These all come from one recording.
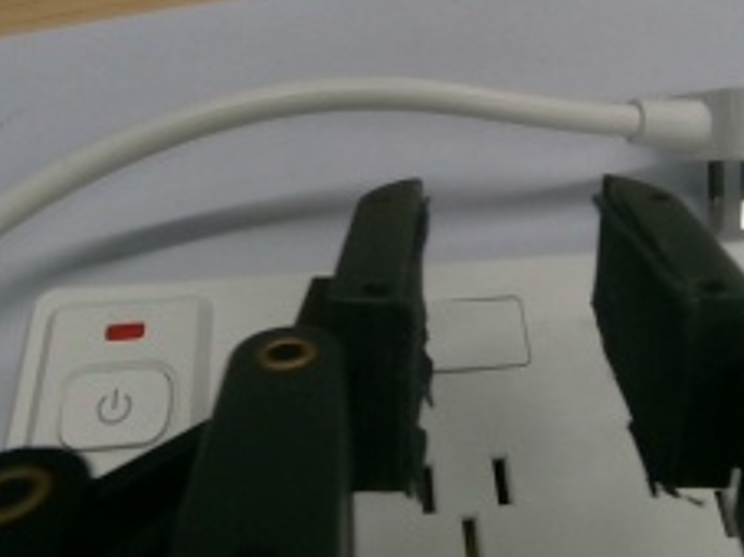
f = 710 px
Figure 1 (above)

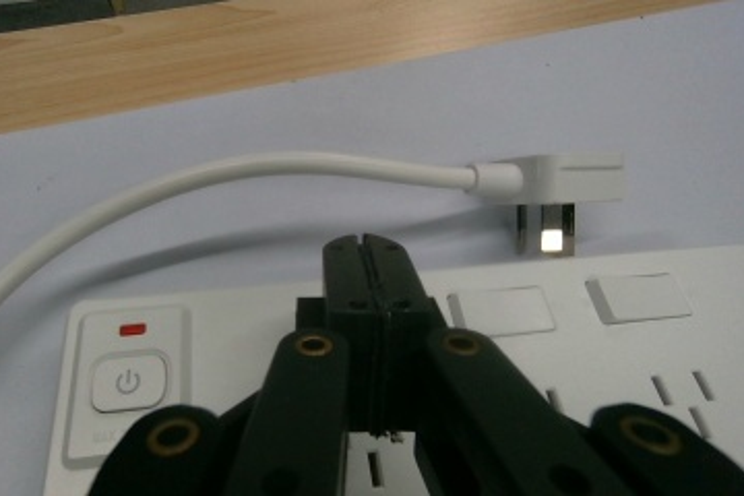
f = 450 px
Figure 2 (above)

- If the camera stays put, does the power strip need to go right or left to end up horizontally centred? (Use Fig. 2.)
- left
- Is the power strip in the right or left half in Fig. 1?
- right
